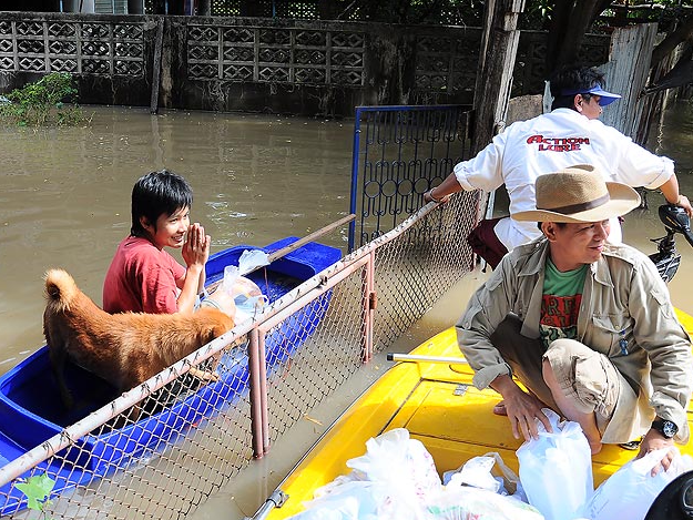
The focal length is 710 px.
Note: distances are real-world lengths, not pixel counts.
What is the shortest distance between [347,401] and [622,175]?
2.17 m

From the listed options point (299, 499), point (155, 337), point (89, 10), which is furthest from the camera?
point (89, 10)

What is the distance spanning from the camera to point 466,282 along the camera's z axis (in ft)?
21.0

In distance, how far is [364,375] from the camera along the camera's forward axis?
465 centimetres

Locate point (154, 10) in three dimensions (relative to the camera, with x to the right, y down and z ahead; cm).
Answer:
(-628, -815, 2329)

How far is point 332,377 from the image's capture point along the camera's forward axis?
4581 millimetres

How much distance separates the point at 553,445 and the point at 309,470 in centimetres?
90

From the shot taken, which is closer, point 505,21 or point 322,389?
point 322,389

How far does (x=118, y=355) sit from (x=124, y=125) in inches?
408

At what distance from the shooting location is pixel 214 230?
745 centimetres

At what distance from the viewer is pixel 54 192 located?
27.6ft

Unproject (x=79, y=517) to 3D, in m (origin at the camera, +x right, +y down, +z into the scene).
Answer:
(-1.23, 1.18, 3.20)

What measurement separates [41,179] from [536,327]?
765cm

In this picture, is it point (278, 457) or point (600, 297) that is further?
point (278, 457)

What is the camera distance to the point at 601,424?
9.38 ft

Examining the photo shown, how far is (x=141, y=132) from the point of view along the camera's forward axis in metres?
12.2

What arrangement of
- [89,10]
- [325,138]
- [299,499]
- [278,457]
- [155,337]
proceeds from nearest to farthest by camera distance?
[299,499]
[155,337]
[278,457]
[325,138]
[89,10]

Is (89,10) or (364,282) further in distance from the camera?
(89,10)

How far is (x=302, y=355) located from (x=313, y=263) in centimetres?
102

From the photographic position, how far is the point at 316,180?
9559 millimetres

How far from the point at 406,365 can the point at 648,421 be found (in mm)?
1158

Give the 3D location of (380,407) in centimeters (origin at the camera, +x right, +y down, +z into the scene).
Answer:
(15, 65, 313)

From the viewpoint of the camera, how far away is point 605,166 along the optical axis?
4258 millimetres
